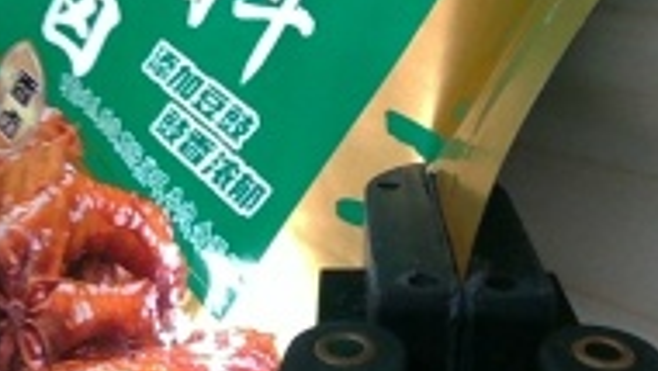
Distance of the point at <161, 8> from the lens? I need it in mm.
138 millimetres

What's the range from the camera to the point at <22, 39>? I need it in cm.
15.8 centimetres

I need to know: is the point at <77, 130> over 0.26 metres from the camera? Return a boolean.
false

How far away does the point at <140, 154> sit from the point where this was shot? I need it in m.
0.136 metres

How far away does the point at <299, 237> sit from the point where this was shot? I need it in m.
0.120 metres

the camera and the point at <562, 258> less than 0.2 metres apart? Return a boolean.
true

